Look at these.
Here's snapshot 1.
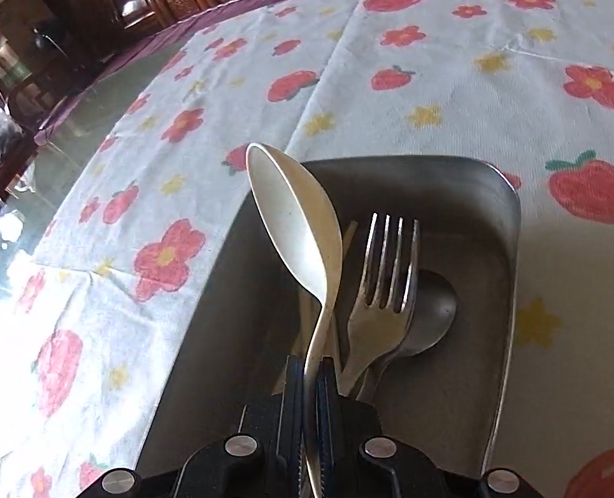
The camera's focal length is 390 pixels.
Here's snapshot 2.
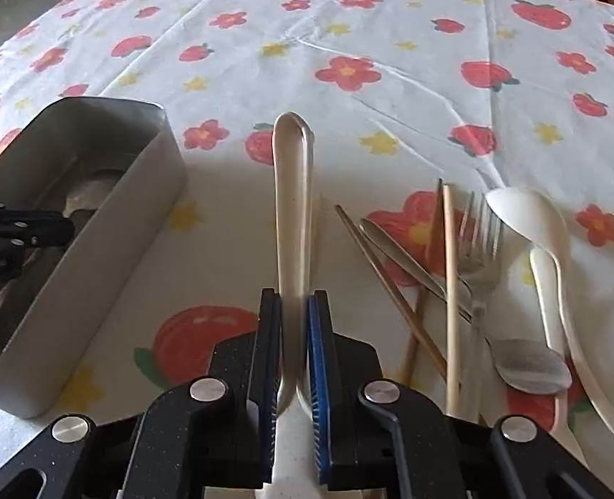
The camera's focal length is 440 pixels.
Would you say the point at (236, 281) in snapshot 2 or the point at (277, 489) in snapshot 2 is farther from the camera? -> The point at (236, 281) in snapshot 2.
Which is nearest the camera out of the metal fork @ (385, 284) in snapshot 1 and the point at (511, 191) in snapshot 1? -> The point at (511, 191) in snapshot 1.
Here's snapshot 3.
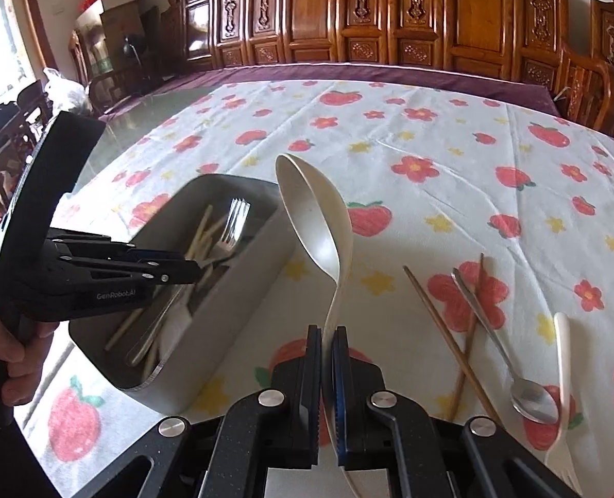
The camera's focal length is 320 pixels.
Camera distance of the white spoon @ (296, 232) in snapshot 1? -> 14.7 cm.
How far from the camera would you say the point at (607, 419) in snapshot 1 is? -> 11.3 cm.
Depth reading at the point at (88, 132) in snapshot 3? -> 12.3 cm.
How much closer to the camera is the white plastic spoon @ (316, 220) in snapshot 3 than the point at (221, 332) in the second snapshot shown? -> 7.9 cm.
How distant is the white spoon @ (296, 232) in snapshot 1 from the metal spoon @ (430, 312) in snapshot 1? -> 7.2 cm.
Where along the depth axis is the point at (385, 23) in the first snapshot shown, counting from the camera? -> 36.1 cm.
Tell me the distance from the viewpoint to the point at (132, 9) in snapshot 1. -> 132.3 cm.
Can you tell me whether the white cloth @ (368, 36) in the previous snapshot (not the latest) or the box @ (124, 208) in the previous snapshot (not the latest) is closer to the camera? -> The box.
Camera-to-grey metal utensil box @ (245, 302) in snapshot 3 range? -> 23.7 cm.
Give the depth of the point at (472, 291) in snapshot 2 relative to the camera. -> 22.9 cm.
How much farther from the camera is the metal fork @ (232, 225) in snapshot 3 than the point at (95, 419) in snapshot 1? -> 6.4 cm.
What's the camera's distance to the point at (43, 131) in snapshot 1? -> 122.3 cm.
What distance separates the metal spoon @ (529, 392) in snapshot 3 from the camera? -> 16.1 cm.
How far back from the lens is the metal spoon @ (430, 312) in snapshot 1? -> 17.0 cm.
